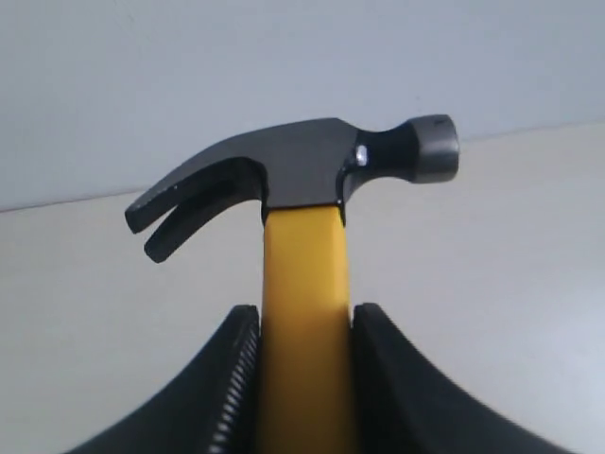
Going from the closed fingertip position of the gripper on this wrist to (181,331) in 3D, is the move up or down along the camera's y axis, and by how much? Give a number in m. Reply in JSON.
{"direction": "down", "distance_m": 0.054}

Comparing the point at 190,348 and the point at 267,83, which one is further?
the point at 190,348

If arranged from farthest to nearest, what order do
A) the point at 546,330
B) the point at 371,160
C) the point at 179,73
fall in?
the point at 546,330
the point at 179,73
the point at 371,160

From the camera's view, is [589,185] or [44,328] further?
[589,185]

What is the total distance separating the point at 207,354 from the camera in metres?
0.091

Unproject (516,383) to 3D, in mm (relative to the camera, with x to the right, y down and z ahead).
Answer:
(160, 129, 349)

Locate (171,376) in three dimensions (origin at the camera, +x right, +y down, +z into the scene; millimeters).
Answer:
(-90, 117, 326)

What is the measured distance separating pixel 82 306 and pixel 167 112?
15.9 centimetres

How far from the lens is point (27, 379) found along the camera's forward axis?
0.316m

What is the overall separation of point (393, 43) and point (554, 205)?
24.0cm

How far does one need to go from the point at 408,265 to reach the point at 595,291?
0.510 feet

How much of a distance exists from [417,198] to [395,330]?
0.308 m

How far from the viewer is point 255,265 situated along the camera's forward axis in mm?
360

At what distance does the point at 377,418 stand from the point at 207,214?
0.083 metres

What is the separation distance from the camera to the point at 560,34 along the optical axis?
29.0cm

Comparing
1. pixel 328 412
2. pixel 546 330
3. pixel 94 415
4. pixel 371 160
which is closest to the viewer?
pixel 328 412

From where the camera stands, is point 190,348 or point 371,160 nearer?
point 371,160

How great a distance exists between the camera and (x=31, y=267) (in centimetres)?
34.2

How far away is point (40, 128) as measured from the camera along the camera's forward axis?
27.2 centimetres

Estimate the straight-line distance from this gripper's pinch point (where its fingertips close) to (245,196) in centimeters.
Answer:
4.5

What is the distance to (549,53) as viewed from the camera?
308 millimetres

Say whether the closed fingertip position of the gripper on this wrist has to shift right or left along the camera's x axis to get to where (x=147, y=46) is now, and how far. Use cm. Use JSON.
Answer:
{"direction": "left", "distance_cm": 7.6}

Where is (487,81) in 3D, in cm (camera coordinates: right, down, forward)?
(12.9, -8.8, 32.5)

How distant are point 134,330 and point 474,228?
0.279 metres

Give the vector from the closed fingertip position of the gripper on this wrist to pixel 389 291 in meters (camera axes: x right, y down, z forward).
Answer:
(0.068, 0.031, 0.244)

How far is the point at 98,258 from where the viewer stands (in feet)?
1.146

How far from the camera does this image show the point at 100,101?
26.0 cm
